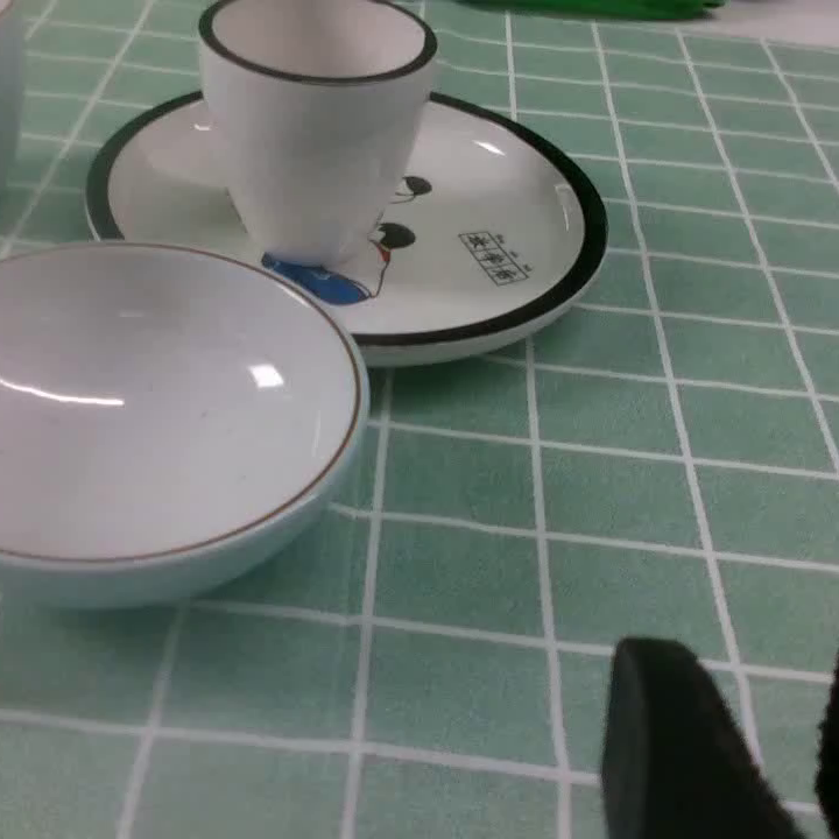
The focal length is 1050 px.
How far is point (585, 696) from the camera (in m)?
0.264
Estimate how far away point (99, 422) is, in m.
0.315
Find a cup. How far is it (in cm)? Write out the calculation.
Pixel: (277, 73)
Opposite edges: (213, 132), (416, 132)
Size in the image = 416 − 213 = 203 px
Real size ≈ 6.7 cm
Distance from the camera = focal length × real size ÷ size in the image = 1050 × 6.7 ÷ 203 = 34.7 cm
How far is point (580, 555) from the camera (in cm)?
29.9
